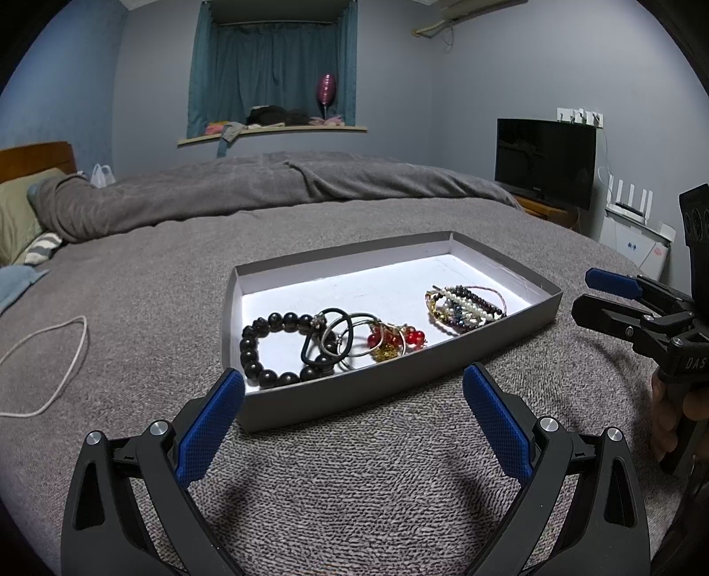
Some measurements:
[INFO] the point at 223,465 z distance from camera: 11.6 cm.
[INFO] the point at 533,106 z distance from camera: 119.3 cm.
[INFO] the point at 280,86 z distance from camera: 212.0 cm.
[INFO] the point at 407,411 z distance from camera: 15.3 cm.
